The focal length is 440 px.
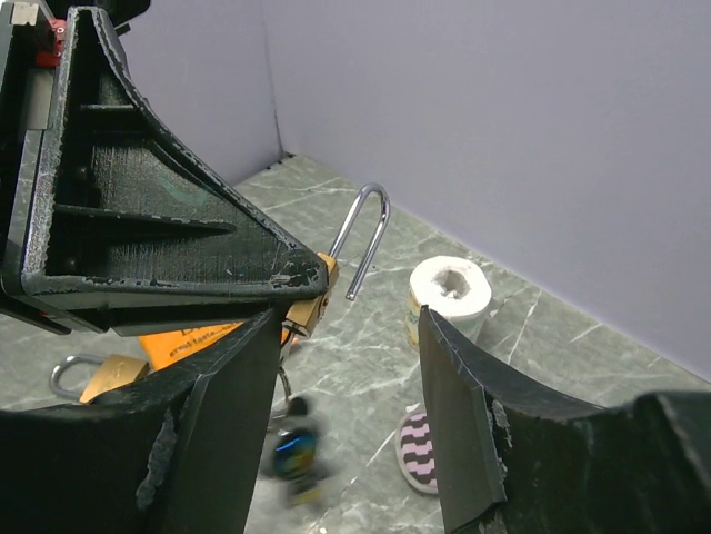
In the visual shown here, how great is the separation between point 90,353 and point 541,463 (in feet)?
2.095

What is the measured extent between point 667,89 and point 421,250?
382mm

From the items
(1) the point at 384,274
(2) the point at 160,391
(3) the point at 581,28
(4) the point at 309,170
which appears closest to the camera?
(2) the point at 160,391

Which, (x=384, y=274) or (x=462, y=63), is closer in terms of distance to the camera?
(x=462, y=63)

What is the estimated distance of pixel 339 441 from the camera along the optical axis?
49.4 centimetres

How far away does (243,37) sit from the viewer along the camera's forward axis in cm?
71.4

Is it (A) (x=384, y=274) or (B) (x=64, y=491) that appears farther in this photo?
(A) (x=384, y=274)

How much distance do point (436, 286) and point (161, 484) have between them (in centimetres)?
48.1

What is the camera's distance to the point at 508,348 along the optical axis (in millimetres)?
587

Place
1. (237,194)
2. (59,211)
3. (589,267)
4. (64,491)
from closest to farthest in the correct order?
1. (64,491)
2. (59,211)
3. (237,194)
4. (589,267)

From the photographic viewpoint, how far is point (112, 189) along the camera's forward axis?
0.137 m

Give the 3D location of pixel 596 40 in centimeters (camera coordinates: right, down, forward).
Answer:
(23.5, -22.7, 43.8)

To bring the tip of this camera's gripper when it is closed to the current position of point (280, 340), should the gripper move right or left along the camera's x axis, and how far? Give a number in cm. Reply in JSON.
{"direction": "left", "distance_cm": 2.2}

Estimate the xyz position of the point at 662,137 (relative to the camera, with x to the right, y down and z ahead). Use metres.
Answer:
(0.309, -0.131, 0.447)

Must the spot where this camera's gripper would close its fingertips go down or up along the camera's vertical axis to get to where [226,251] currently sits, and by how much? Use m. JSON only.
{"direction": "up", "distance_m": 0.022}

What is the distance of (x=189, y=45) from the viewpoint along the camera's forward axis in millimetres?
648

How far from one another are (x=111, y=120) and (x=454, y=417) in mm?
135

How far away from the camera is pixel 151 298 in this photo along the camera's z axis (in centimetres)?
12.7

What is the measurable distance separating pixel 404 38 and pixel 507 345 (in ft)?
1.426

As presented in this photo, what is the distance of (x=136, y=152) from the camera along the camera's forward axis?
0.142 metres

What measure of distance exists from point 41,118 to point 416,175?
62.0 cm

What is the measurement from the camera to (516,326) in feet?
2.005

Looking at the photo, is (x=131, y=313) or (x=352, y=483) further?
(x=352, y=483)

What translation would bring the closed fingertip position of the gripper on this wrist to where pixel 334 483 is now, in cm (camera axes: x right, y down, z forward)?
(-2.5, 21.4, 31.4)

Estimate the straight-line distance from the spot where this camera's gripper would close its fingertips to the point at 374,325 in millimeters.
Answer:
462

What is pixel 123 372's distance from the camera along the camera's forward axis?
20.77 inches

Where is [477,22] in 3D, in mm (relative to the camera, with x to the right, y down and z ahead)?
(133, -283, 508)
